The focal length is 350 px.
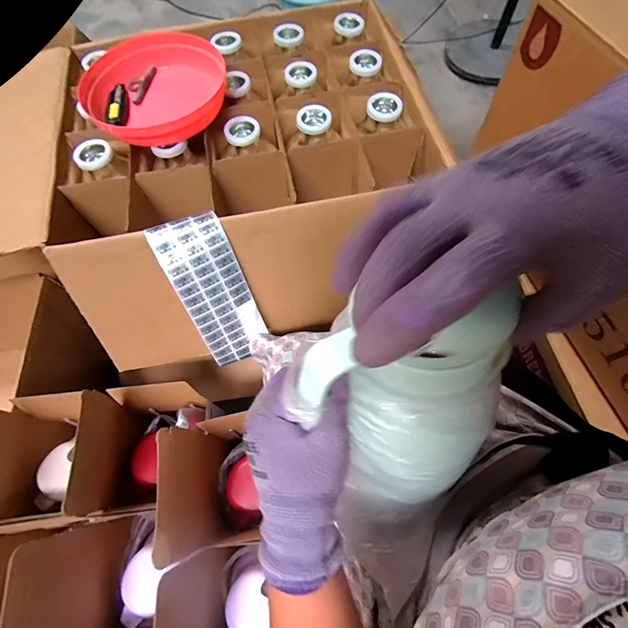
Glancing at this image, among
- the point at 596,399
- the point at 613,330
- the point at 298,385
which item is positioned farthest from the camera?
the point at 596,399

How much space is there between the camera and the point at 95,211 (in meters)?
0.561

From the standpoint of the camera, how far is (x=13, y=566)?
14.08 inches

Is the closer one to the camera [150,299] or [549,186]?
[549,186]

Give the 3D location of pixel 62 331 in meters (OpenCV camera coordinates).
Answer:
(-0.428, 0.030, 0.586)

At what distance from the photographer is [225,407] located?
723mm

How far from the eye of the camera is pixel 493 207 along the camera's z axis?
0.442ft

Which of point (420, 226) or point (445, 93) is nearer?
point (420, 226)

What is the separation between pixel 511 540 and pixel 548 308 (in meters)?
0.148

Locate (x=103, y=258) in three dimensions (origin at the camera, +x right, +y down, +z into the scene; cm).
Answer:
(-31.4, -8.2, 51.5)

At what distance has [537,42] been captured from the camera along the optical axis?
1.556 ft

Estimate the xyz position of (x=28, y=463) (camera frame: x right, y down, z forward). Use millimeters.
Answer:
(-463, 243, 558)

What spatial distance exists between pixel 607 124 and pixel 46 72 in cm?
88.7

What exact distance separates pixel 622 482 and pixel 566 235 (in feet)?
0.584

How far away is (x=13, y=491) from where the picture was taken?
1.686 feet

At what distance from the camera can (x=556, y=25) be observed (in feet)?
1.449

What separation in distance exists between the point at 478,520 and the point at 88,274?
0.576m

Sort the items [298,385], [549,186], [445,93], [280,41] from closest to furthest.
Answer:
1. [549,186]
2. [298,385]
3. [280,41]
4. [445,93]

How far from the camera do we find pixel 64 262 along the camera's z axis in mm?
480

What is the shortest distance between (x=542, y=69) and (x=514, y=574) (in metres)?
0.595

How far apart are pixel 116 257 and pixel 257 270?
21.7 centimetres

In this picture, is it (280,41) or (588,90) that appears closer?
(588,90)

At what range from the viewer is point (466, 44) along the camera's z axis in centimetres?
120.2
